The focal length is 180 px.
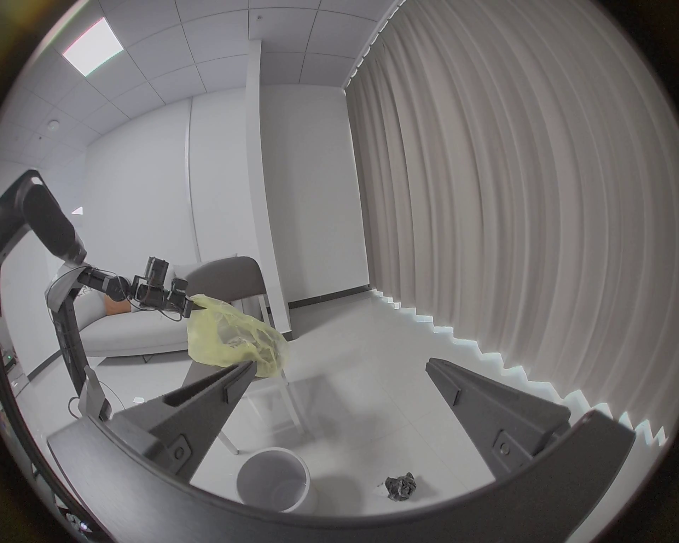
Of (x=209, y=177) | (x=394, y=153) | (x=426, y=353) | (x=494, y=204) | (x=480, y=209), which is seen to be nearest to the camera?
(x=494, y=204)

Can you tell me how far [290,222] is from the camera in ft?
6.711

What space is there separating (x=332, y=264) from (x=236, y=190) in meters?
1.412

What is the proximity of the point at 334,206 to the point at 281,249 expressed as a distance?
82.0 cm

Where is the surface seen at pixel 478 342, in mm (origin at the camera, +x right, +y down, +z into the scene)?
(935, 473, 1002)

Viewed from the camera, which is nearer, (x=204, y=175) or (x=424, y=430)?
(x=424, y=430)

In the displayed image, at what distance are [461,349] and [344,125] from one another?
9.013ft

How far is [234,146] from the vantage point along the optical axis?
1.635 meters

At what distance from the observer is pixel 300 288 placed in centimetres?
219.7

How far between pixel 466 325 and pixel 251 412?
1.444 m

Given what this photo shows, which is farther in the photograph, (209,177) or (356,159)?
(356,159)

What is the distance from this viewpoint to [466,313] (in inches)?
42.25

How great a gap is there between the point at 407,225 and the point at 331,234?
0.970 meters

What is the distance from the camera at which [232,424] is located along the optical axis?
69.6 centimetres

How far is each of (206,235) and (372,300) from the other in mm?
2054

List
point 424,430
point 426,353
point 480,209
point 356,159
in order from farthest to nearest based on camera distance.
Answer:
point 356,159
point 426,353
point 480,209
point 424,430

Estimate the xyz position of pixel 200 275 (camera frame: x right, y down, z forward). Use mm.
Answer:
(-654, 15, 734)

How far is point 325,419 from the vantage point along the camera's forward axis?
74.5cm

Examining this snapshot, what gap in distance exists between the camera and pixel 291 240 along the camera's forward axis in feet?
6.815

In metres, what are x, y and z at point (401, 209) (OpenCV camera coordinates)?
(0.551, -0.559, 1.547)

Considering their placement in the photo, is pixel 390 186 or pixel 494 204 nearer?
pixel 494 204

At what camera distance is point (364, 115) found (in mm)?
1676

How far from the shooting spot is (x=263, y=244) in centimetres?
132.2
